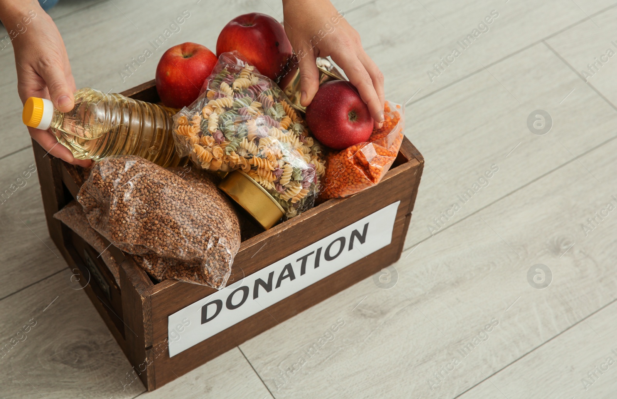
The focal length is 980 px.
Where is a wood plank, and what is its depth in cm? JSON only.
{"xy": [294, 239], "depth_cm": 108.3}
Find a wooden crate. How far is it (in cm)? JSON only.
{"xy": [255, 253], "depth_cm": 105.5}
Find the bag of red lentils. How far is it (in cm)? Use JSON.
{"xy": [364, 158], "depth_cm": 106.3}
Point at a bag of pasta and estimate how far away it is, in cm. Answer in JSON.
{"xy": [251, 134], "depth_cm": 103.8}
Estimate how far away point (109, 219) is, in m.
0.984
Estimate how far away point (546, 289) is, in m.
1.303
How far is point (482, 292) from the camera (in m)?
1.292
